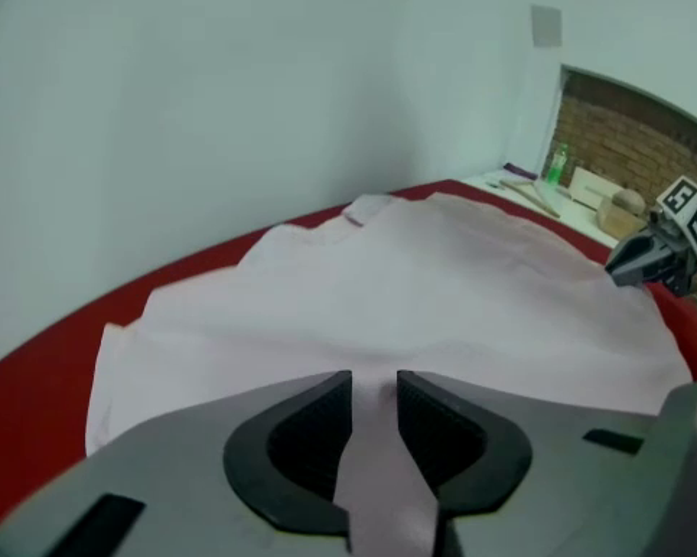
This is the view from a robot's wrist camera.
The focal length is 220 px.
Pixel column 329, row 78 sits 24 centimetres from the camera.
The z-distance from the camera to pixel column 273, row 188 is 29 centimetres.
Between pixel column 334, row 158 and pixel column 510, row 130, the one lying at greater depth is pixel column 510, row 130.
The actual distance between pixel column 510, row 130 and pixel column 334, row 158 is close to 103 centimetres.
